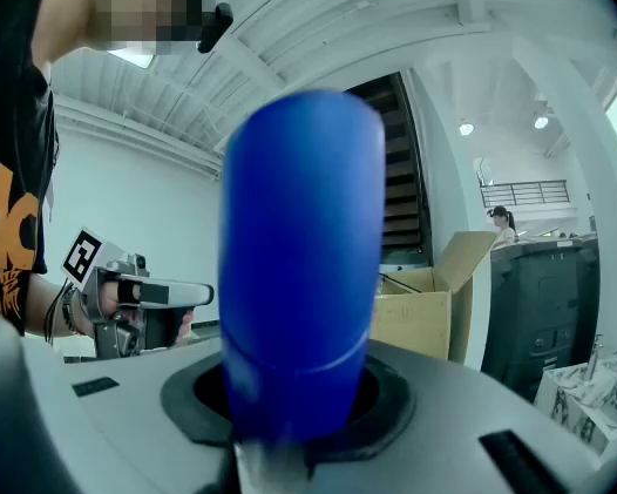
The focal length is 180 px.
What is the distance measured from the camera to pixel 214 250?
2.447 metres

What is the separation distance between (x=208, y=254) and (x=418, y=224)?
9.746 feet

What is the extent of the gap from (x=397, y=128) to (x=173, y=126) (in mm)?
2534

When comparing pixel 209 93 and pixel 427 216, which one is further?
pixel 427 216

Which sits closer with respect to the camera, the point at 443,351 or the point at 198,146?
the point at 443,351

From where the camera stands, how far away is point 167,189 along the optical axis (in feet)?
6.089

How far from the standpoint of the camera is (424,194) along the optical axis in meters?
2.300

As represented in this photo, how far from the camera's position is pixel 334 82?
110.0cm

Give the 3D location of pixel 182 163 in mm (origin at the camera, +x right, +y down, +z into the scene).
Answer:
(-1674, -1120, 1895)

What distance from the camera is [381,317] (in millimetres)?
689

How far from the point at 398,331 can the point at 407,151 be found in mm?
1743

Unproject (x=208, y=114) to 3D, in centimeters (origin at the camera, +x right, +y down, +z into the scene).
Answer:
(-108.6, -147.3, 149.0)

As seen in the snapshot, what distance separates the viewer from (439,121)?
821 millimetres

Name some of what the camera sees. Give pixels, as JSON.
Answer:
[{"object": "blue bottle", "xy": [300, 263]}]

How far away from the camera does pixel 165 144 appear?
5.076ft

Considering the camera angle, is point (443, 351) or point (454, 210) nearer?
point (443, 351)

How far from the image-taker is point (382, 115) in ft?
4.661

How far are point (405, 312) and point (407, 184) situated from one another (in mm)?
1770
